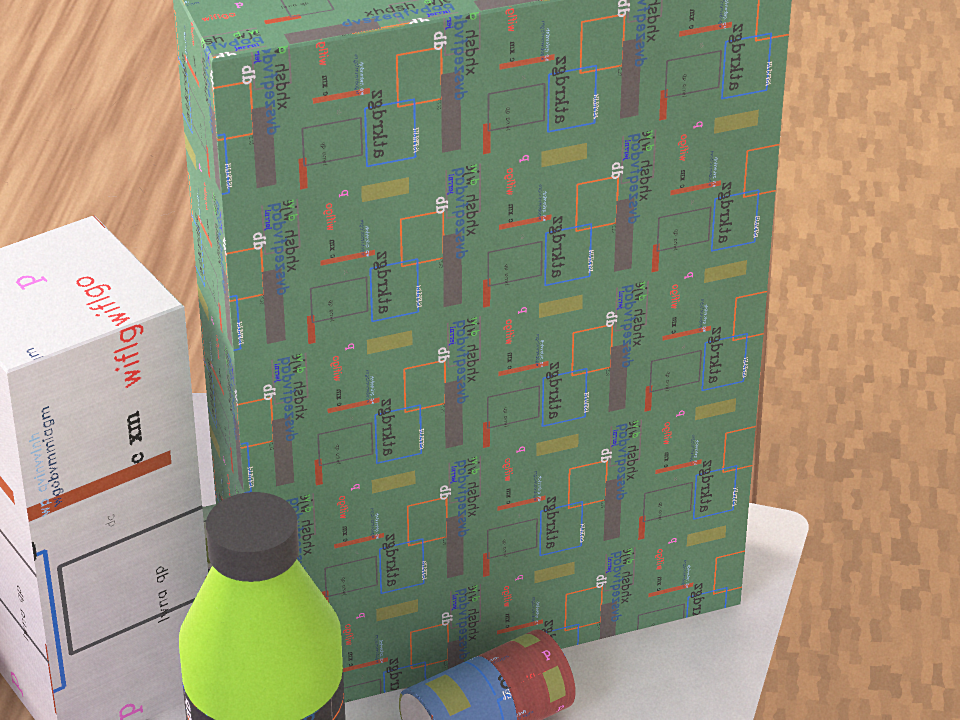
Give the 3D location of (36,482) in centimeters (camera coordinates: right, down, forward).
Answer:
(-15.7, 4.3, 89.1)

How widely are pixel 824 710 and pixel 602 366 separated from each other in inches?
49.88

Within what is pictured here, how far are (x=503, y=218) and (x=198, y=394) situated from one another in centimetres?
26.0

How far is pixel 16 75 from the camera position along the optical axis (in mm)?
1377

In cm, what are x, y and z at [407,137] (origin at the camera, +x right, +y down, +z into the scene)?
(-2.4, -7.5, 84.7)

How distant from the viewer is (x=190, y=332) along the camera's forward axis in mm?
1191

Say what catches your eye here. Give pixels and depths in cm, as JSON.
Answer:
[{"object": "bottle", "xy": [259, 623], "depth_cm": 83.1}]

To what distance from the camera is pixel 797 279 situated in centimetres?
264.2

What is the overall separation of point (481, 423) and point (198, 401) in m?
0.201

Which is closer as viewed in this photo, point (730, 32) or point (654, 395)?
point (730, 32)

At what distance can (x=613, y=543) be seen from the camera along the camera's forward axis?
39.15 inches

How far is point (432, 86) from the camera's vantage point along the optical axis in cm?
83.8

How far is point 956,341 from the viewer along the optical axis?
2.557 m

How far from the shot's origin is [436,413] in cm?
92.3

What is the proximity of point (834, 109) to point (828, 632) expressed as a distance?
2.872ft

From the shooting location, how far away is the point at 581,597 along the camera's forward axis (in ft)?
3.301

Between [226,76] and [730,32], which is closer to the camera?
[226,76]
